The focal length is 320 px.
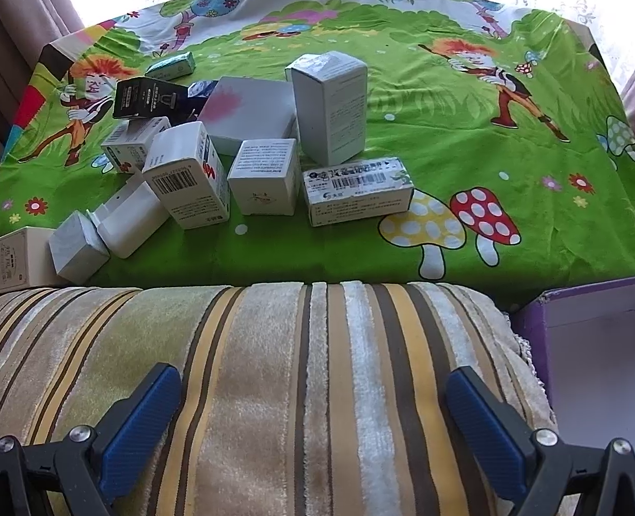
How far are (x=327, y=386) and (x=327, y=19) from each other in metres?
0.576

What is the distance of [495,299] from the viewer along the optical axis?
0.208 m

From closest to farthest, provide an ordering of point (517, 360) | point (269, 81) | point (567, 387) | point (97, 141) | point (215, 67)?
1. point (517, 360)
2. point (567, 387)
3. point (269, 81)
4. point (97, 141)
5. point (215, 67)

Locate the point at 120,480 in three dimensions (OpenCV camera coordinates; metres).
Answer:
(-0.052, 0.058, 0.056)

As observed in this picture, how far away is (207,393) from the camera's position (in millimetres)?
105

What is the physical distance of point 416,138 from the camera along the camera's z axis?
0.884 feet

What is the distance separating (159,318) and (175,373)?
42 millimetres

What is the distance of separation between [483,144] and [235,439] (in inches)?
12.00

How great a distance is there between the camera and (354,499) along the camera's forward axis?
0.240 feet

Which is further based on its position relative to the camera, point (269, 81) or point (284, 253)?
point (269, 81)

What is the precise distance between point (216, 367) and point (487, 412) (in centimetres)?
9.7

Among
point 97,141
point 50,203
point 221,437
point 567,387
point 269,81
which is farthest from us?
point 97,141

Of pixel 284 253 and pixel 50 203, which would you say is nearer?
pixel 284 253

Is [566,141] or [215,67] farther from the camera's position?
[215,67]

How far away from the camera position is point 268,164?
20.5 cm

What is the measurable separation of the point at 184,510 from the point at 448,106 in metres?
0.380

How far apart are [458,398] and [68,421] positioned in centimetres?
15.3

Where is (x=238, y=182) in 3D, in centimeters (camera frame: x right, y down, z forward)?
(-5.3, -5.1, 20.4)

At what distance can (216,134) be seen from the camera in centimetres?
24.0

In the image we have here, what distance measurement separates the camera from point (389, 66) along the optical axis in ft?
1.125

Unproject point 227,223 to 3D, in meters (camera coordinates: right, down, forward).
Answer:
(-0.068, -0.026, 0.234)

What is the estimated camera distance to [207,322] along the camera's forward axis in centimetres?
13.3

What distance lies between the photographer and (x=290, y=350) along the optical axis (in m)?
0.118
